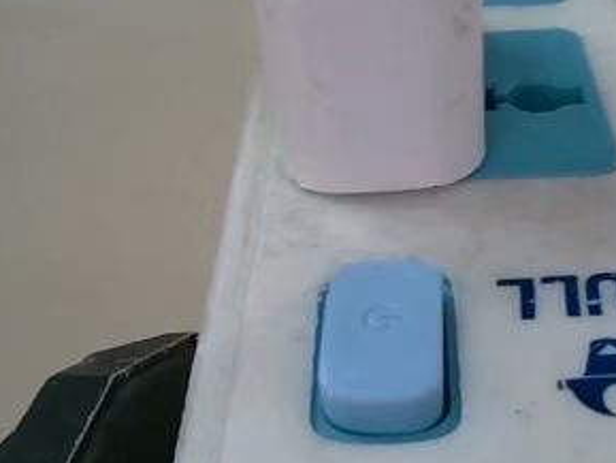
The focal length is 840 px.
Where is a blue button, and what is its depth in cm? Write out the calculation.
Location: (382, 344)
Opposite edges: (320, 347), (444, 347)
Span in the image = 444 - 320 = 124 px
Actual span: about 1.1 cm
Distance from the camera = focal length * actual span / span in the image = 840 * 1.1 / 124 = 7.5 cm
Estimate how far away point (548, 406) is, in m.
0.070
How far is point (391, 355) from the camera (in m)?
0.071
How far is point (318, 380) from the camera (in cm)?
7.0
